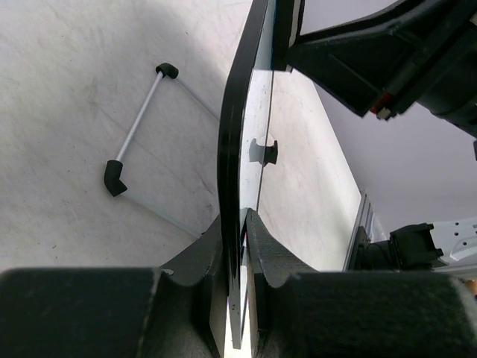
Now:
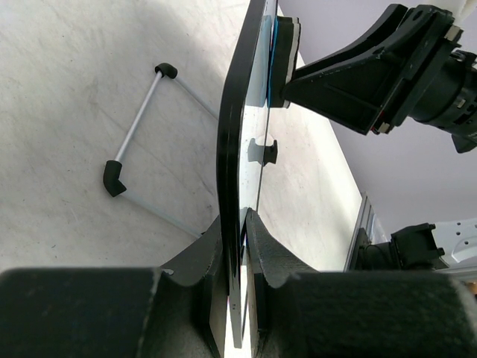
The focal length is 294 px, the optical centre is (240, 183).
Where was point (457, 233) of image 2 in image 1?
[456, 234]
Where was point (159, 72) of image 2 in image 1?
[160, 72]
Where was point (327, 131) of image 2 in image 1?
[327, 130]
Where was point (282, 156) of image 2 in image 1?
[282, 155]
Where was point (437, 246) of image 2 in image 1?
[436, 247]
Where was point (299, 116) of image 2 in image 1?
[299, 115]
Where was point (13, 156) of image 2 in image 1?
[13, 157]
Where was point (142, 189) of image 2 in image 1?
[142, 189]
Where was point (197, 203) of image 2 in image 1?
[197, 202]
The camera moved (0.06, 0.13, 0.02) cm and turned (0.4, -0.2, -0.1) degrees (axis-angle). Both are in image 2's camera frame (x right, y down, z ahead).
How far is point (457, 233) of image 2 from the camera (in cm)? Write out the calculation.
Same point in image 1: (456, 234)
Lens distortion: small
Without the rotation = (456, 234) rotated by (-0.4, 0.2, 0.1) degrees = (458, 237)
Shift in y = 237 - 233 = 4 px, too small to triangulate
Depth by eye ≈ 49.2 cm
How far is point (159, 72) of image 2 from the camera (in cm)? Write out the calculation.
Same point in image 1: (160, 72)
Lens distortion: small
Without the rotation = (160, 72) rotated by (-0.4, 0.2, 0.1) degrees = (161, 74)
Shift in x = 161 - 159 = 2 px, too small to triangulate
Depth by eye ≈ 28.3 cm
